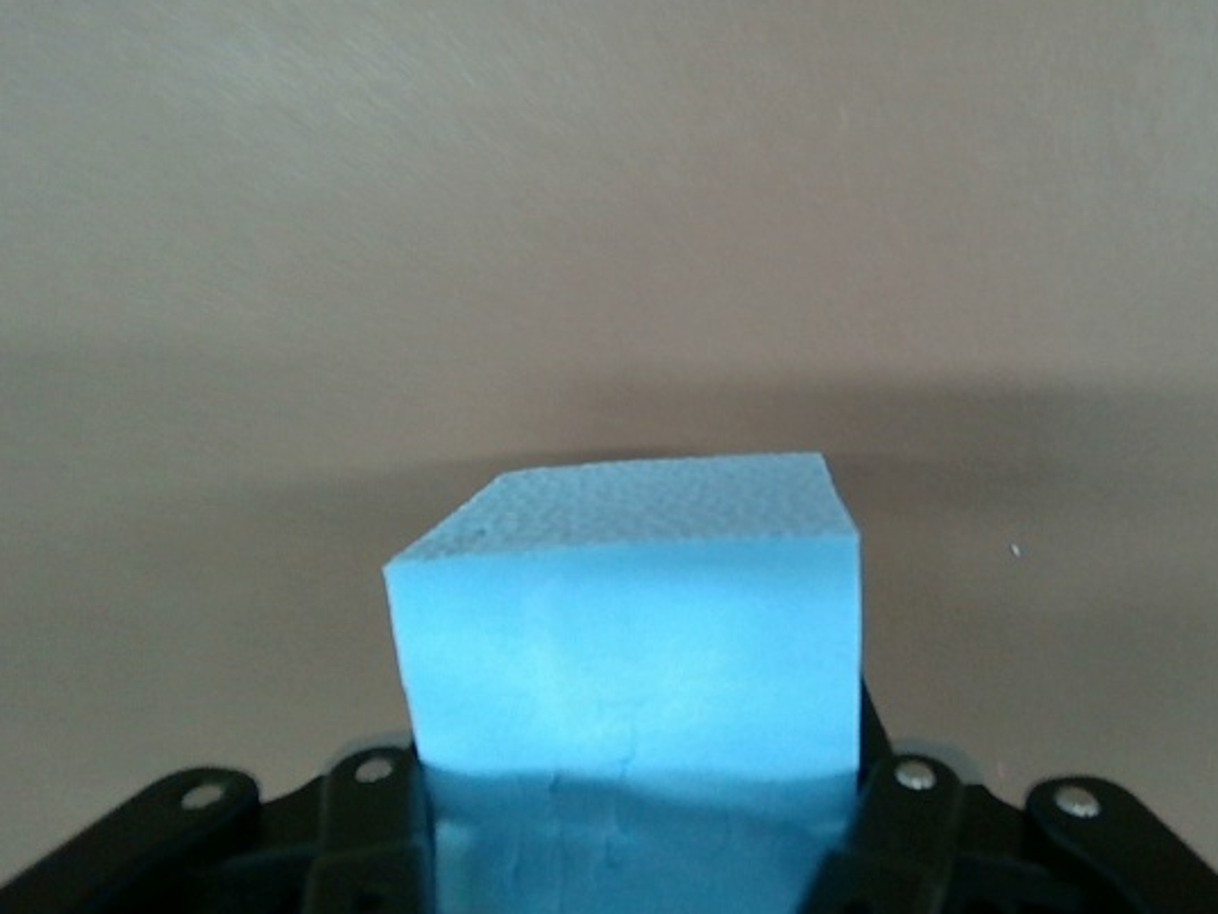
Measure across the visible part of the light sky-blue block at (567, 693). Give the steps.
Real span ≈ 5.8 cm
Opposite edges: (408, 701), (859, 679)
Span in the image = √((859 − 408)² + (701 − 679)²) = 452 px
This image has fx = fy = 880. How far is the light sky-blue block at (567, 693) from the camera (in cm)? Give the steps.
Depth = focal length × real span ÷ span in the image = 880 × 5.8 ÷ 452 = 11.3 cm
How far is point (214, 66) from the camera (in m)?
0.181
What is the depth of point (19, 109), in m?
0.180
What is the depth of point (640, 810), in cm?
11.4
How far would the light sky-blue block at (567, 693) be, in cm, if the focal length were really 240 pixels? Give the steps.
Depth = focal length × real span ÷ span in the image = 240 × 5.8 ÷ 452 = 3.1 cm
